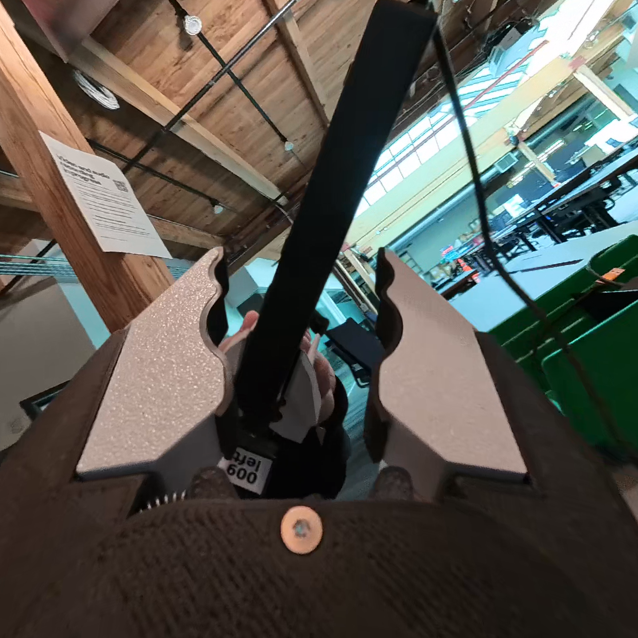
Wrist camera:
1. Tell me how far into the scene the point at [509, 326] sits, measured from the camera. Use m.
0.506 meters.
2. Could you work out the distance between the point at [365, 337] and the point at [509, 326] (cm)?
118.4 centimeters.
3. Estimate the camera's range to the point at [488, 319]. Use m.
0.993 meters.
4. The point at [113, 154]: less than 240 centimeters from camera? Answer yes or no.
No.
